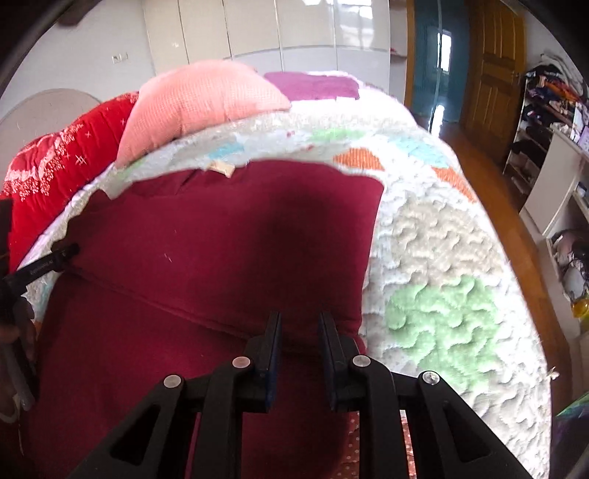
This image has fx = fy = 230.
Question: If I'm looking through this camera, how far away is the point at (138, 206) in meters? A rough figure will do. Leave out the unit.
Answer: 0.21

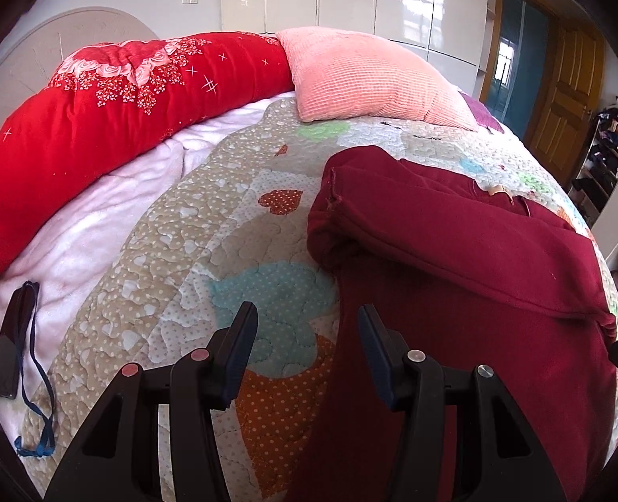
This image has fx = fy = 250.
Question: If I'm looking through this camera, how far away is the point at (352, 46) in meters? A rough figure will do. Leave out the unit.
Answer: 0.34

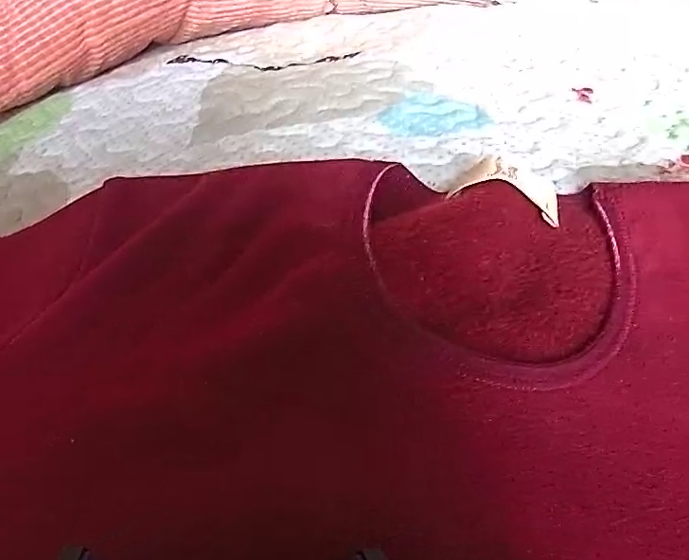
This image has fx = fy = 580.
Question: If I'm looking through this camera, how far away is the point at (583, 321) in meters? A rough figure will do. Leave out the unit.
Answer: 0.17

